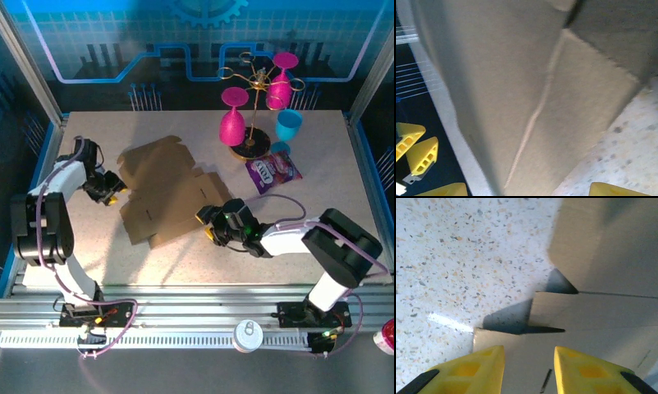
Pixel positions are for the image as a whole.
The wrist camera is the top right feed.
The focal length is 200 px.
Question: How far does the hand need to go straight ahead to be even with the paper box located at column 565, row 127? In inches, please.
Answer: 1.6

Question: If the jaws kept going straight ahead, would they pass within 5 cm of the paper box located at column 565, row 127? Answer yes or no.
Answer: yes

